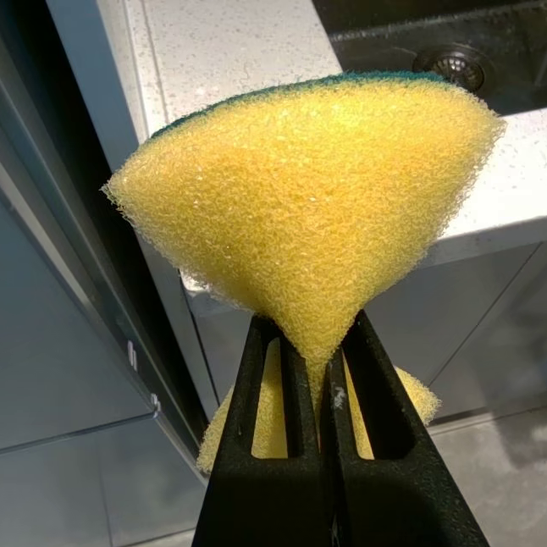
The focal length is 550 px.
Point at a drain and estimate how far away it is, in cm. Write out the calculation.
Position in the image: (454, 62)
Endpoints: (423, 51), (488, 76)
Apparent span = √((488 − 423)² + (76 − 51)²) = 70 px
Physical span ≈ 10.2 cm
Depth = focal length × physical span / apparent span = 550 × 10.2 / 70 = 80.1 cm
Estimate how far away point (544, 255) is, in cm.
47.7
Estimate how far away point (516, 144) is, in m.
0.425
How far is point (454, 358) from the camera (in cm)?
69.9
